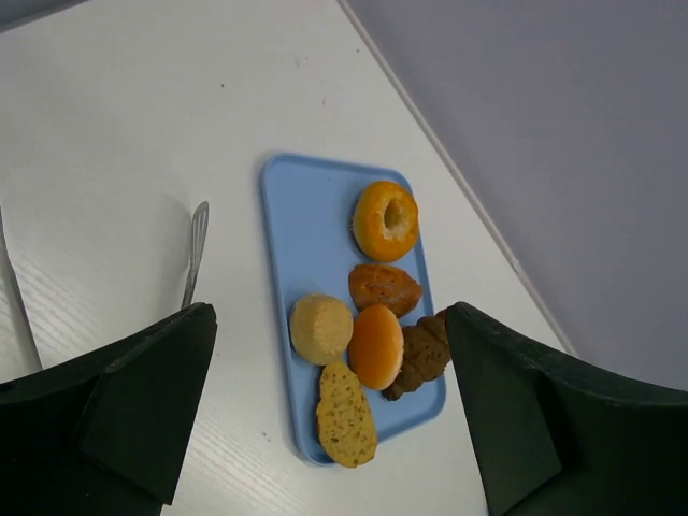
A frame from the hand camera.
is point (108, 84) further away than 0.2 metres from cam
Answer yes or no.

yes

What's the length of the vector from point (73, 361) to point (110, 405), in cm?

They're about 1.7 centimetres apart.

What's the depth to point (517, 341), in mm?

Estimated at 104 millimetres.

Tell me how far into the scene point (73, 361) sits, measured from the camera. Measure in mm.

Looks like 93 millimetres.

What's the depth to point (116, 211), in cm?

Roughly 32.2 centimetres.

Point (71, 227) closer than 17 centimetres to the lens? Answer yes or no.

no

